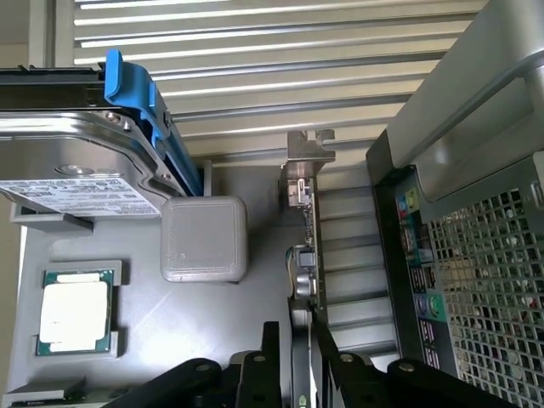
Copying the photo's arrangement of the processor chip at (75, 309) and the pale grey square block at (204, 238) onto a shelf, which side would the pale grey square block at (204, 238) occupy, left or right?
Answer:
right
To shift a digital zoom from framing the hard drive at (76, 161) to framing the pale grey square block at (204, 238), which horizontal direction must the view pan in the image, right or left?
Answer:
right
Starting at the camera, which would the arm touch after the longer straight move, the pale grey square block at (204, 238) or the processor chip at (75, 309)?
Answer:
the processor chip
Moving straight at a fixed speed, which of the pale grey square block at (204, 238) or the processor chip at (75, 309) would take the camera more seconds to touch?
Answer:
the processor chip
